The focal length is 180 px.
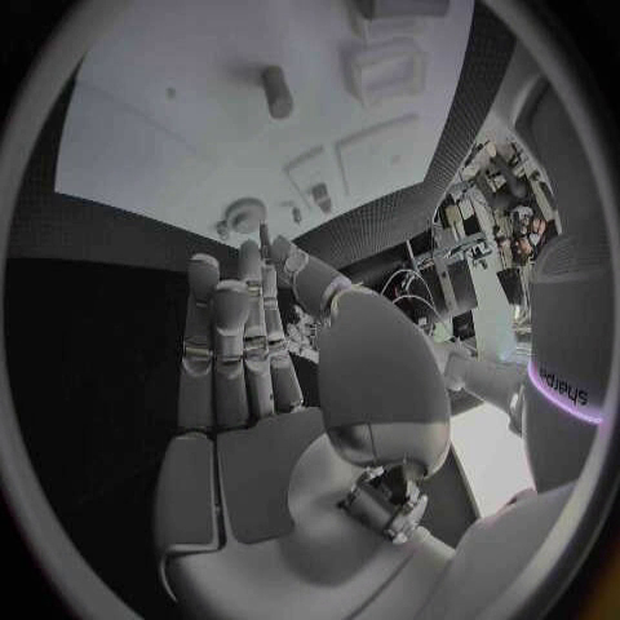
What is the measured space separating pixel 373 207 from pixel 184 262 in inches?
16.31

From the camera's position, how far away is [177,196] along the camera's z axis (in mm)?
156

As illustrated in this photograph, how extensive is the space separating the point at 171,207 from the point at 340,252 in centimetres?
51.5

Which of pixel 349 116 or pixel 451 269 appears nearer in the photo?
pixel 349 116

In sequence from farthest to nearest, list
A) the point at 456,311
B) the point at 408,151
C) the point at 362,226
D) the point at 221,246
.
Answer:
the point at 456,311 > the point at 362,226 > the point at 221,246 > the point at 408,151

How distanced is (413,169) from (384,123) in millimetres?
137

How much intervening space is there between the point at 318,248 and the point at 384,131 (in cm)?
34.1

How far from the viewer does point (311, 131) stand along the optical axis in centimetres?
14.6

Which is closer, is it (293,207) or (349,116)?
(349,116)

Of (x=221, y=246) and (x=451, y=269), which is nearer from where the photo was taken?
(x=221, y=246)

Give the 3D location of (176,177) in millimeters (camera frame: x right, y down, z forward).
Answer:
(-136, -111, 134)

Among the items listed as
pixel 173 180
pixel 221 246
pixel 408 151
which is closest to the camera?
pixel 173 180

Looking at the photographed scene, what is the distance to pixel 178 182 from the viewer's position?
0.462ft

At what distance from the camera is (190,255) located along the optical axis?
28.6cm

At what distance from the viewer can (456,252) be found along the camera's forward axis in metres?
1.067

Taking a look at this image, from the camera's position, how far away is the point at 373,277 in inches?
60.20

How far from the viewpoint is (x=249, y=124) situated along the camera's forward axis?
0.120 m

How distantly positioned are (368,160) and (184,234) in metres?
0.290

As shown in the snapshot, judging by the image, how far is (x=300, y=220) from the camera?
255 millimetres

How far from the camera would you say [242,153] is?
146mm

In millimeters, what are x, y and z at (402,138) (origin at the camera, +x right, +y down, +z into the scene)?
(128, -179, 165)

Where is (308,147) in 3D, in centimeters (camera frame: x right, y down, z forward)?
(0.4, -14.7, 16.6)

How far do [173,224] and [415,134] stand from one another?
0.346 m
